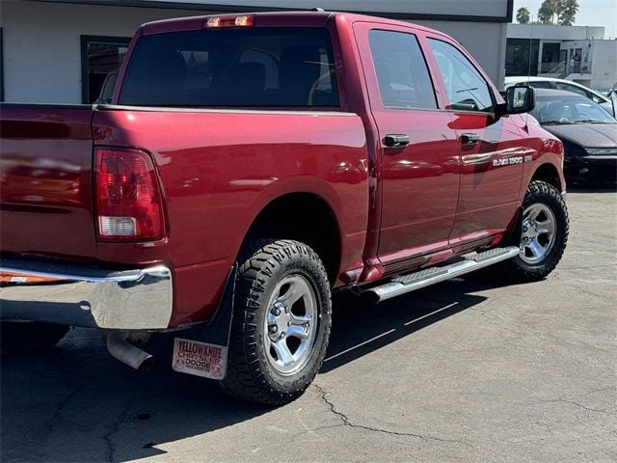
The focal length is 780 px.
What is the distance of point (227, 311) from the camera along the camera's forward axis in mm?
3748

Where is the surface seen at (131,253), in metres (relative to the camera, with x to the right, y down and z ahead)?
(-0.76, 0.09, 3.35)

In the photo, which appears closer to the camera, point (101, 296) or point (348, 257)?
point (101, 296)

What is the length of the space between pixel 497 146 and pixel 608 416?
249 cm

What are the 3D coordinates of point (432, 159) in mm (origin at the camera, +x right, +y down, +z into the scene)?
(811, -470, 5121)

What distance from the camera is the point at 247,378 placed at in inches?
153

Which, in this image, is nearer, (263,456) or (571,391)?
(263,456)

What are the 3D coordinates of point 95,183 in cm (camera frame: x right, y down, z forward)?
(-90, -20, 332)

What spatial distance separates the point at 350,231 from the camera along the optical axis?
4496 millimetres

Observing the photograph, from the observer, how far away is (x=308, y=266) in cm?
416

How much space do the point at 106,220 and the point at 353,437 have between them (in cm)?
158

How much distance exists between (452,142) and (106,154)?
9.12 feet

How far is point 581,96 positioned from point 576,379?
11.2 meters

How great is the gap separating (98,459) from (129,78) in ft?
9.25

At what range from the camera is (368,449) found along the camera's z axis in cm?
368

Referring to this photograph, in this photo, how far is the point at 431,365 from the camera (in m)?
4.85

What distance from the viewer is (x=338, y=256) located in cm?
451

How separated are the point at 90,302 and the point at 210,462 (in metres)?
0.91

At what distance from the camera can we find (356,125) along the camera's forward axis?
14.8ft

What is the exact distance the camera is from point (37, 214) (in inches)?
138
